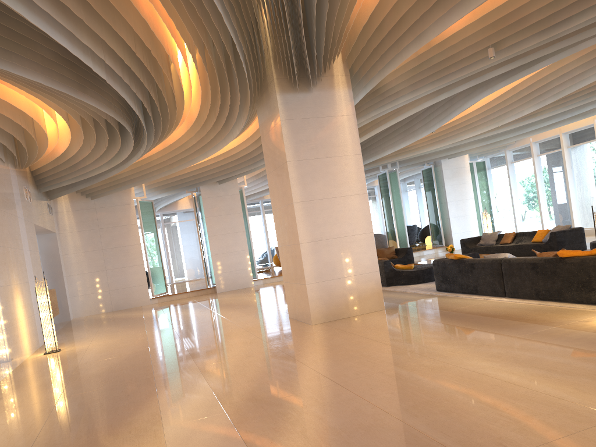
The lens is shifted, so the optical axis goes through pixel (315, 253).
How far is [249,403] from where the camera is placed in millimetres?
4401

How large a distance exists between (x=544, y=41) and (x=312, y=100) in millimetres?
3386

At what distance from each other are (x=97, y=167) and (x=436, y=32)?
27.9 feet

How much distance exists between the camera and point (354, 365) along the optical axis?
5090 mm

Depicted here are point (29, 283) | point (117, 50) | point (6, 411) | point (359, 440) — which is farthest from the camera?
point (29, 283)

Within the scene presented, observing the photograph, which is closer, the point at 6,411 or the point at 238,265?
the point at 6,411

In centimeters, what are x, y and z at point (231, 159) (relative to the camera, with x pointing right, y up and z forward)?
(-232, 258, 1425)

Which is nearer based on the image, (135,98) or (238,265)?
(135,98)

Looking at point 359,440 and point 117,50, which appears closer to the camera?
point 359,440

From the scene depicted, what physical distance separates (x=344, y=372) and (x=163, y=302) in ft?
41.7

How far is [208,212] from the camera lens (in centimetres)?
1683

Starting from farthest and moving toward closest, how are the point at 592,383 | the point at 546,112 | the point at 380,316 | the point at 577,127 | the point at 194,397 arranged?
1. the point at 577,127
2. the point at 546,112
3. the point at 380,316
4. the point at 194,397
5. the point at 592,383

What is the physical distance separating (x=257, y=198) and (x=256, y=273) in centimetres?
785

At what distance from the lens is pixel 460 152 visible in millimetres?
18923

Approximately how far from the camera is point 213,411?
431cm

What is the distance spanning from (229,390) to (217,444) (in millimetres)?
1345

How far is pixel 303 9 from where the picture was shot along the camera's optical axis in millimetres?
7896

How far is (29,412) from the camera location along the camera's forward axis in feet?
17.2

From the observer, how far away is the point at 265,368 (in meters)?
5.56

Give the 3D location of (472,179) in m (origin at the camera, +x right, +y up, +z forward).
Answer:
(6.34, 2.98, 20.85)

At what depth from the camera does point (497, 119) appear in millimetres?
13542

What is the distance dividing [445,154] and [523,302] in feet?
40.7

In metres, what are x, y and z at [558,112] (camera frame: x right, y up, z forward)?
(6.20, 3.61, 13.19)
